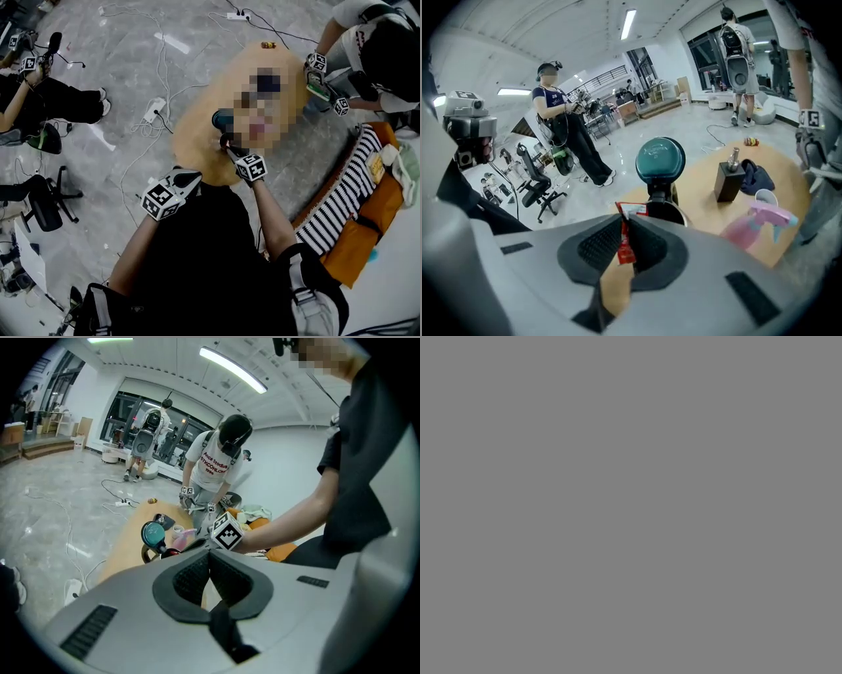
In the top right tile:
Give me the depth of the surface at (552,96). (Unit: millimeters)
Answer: 658
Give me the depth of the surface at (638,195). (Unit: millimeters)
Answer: 429
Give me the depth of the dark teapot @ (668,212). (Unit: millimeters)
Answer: 157
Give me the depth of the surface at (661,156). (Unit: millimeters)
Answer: 157
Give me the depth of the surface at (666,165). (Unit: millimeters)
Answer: 152
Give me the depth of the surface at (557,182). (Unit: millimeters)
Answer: 2093
